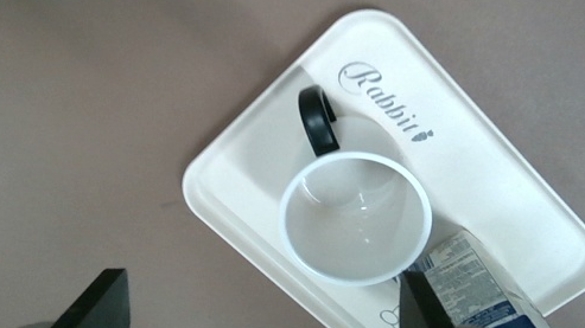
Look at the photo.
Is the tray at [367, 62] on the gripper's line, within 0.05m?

no

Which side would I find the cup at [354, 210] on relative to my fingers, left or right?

right

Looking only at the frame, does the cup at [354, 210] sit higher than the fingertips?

yes

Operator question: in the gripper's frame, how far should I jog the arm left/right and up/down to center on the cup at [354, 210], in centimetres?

right by 6.0cm, down by 2.9cm

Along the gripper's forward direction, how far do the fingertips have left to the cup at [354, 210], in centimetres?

approximately 21.0cm

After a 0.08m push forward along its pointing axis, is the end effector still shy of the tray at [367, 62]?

yes

